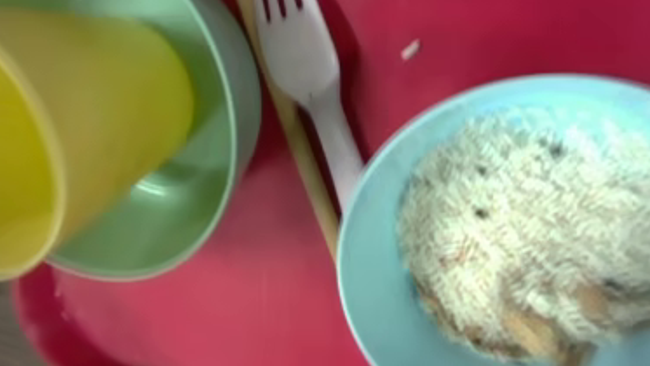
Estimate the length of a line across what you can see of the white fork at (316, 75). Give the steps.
Physical size ≈ 2.2 cm
Edges: (281, 89), (338, 68)
Apparent size = √((338 - 281)² + (89 - 68)²) = 61 px
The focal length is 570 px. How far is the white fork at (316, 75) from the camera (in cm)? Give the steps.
Depth = focal length × physical size / apparent size = 570 × 2.2 / 61 = 20.6 cm
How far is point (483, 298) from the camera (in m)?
0.184
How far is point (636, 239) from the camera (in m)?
0.172
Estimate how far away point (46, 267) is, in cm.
27.2
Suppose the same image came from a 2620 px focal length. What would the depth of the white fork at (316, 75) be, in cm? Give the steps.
Depth = focal length × physical size / apparent size = 2620 × 2.2 / 61 = 94.5 cm
